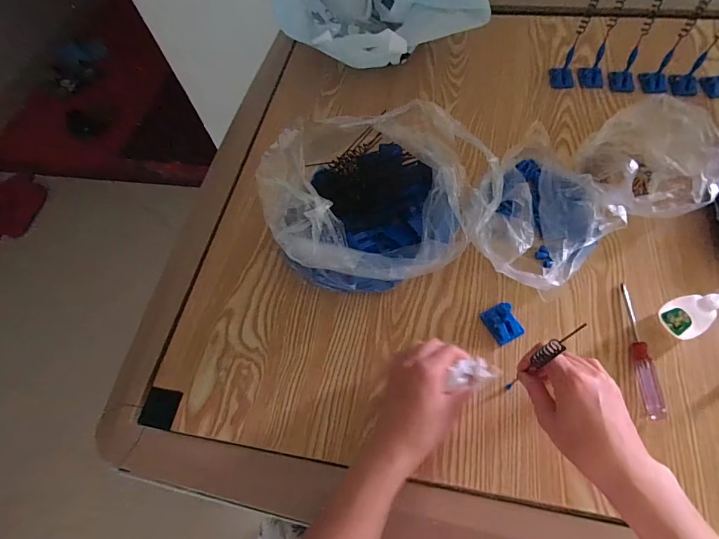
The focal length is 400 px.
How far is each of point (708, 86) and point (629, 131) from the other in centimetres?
21.2

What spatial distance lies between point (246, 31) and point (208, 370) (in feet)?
4.238

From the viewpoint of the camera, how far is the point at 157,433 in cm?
46.1

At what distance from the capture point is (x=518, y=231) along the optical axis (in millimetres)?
466

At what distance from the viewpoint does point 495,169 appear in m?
0.464

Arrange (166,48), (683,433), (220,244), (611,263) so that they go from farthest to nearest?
(166,48) → (220,244) → (611,263) → (683,433)

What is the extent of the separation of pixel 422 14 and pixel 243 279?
54.6cm

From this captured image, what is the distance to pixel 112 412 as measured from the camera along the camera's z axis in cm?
49.4

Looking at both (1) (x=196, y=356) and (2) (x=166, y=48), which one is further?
(2) (x=166, y=48)

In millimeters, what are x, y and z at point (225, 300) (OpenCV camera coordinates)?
(-175, 41, 539)

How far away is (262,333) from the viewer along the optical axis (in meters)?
0.511

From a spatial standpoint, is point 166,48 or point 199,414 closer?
point 199,414

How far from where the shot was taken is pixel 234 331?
516 millimetres

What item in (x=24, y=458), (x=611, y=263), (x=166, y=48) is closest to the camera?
(x=611, y=263)

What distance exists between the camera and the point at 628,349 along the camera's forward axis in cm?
44.8

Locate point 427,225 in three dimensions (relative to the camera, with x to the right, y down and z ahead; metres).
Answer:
(0.084, -0.054, 0.493)

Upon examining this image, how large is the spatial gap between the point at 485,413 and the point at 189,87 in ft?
4.494

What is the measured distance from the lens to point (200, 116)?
1414 mm

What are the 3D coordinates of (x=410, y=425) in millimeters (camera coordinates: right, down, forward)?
(46, 139, 363)

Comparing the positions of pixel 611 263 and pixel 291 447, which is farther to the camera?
pixel 611 263

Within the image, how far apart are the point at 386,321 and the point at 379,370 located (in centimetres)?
6.0

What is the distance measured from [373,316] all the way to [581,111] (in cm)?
46.9

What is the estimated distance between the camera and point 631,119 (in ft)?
1.779
